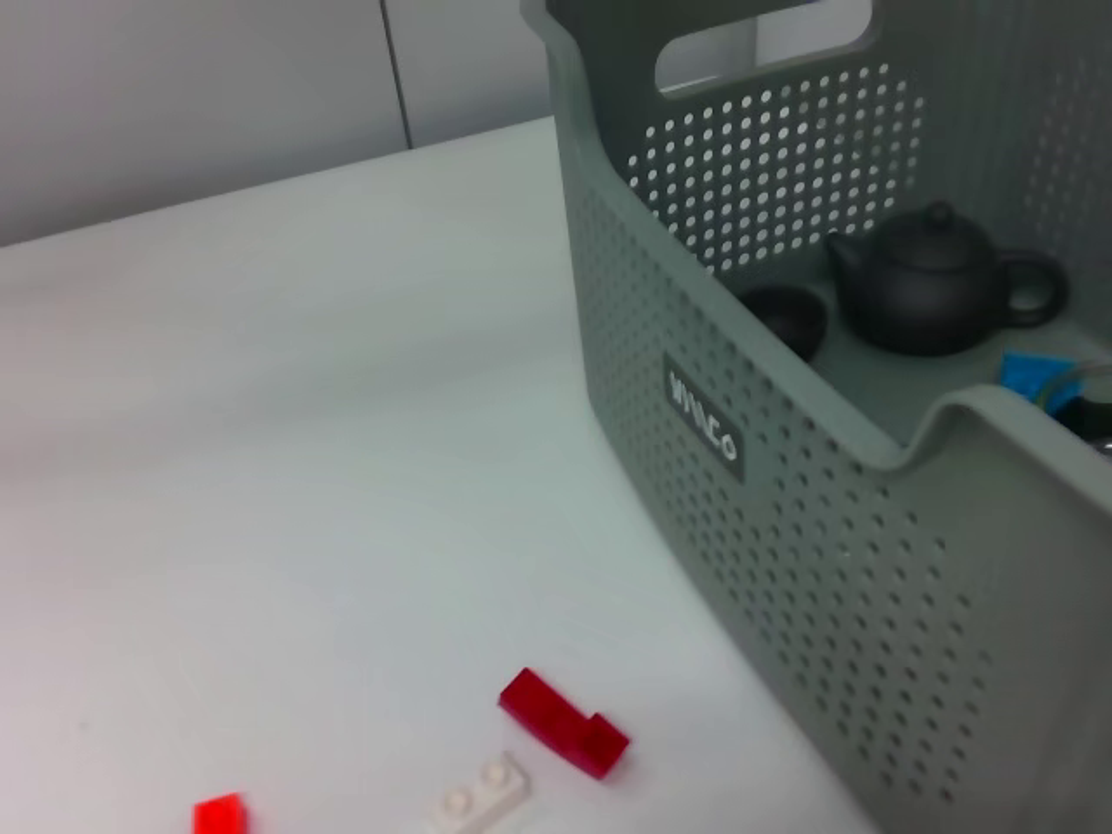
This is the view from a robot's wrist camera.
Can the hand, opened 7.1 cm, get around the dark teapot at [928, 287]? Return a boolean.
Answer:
false
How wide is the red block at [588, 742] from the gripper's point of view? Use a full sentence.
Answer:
To fit around the red block at [588, 742], the fingers should spread 1.6 cm.
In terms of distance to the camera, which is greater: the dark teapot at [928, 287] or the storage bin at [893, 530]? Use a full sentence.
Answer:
Between the storage bin at [893, 530] and the dark teapot at [928, 287], the one that lies farther from the camera is the dark teapot.
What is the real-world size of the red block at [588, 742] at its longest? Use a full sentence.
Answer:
End to end, the red block at [588, 742] spans about 4.8 cm.
